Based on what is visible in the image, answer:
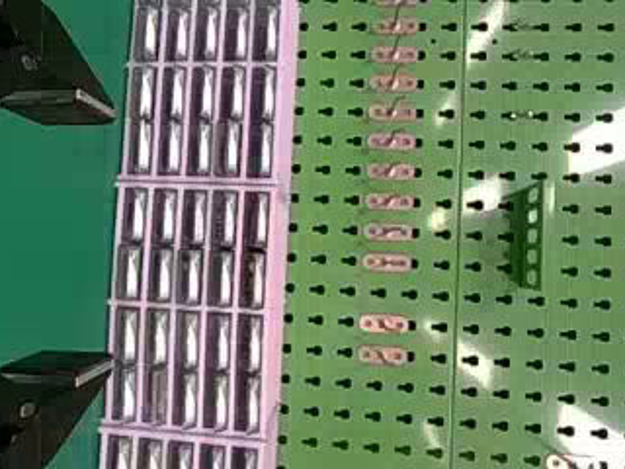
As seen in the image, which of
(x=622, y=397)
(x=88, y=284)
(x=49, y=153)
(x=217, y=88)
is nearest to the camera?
(x=49, y=153)

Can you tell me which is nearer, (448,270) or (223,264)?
(223,264)

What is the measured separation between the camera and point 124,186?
566 mm

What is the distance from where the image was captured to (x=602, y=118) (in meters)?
0.693

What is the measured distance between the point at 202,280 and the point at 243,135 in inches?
7.82

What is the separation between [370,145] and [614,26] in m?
0.438

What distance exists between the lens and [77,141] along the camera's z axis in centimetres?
48.7

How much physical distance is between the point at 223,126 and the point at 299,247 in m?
0.236

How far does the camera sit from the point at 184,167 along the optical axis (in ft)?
1.848

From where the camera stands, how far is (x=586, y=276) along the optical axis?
0.669 meters

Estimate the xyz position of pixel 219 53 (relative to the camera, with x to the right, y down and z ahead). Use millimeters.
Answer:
(-126, -246, 570)

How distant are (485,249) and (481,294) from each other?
0.236 ft

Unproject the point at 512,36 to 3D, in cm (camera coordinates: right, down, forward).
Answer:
(33.0, -32.7, 70.2)

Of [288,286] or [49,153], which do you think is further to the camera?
[288,286]

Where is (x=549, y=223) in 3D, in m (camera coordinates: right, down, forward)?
(0.339, -0.015, 0.610)

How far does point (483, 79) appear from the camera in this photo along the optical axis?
70.0 centimetres

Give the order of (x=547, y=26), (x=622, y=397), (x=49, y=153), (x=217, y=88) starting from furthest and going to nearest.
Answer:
(x=547, y=26), (x=622, y=397), (x=217, y=88), (x=49, y=153)

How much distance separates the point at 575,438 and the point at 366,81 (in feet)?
2.157

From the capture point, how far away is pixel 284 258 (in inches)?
26.22

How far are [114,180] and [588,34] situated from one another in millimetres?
772

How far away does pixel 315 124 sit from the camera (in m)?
0.714

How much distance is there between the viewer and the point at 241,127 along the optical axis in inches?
22.05

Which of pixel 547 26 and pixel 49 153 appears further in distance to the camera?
pixel 547 26
